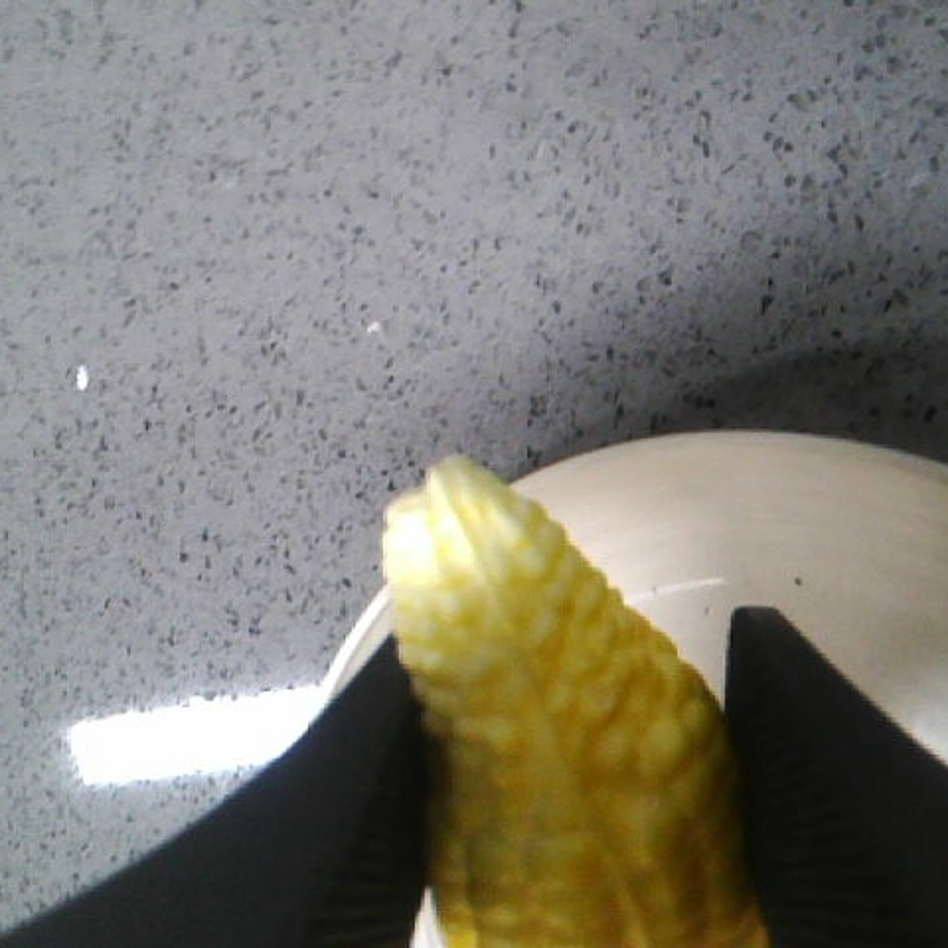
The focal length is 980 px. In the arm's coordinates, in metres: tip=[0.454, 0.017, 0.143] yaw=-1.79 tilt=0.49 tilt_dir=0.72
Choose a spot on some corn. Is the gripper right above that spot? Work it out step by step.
Corn: at (583, 808)
Spot straight below the gripper: (589, 675)
Gap right in the picture ≈ 0.008 m
Gap up in the picture ≈ -0.004 m
Picture right, in the arm's axes = (cos(yaw), sin(yaw)) = (cos(-1.79), sin(-1.79)) = (-0.217, -0.976)
Picture up, in the arm's axes = (-sin(yaw), cos(yaw)) = (0.976, -0.217)
Move = gap right × picture right + gap up × picture up = 0.008 × (-0.217, -0.976) + (-0.004) × (0.976, -0.217) = (-0.006, -0.007) m
Goal = tip + move = (0.454, 0.017) + (-0.006, -0.007) = (0.448, 0.010) m
Distance to move = √((-0.006)² + (-0.007)²) = 0.009 m
Lined up (within 0.02 m)? 0.009 < 0.02, so yes
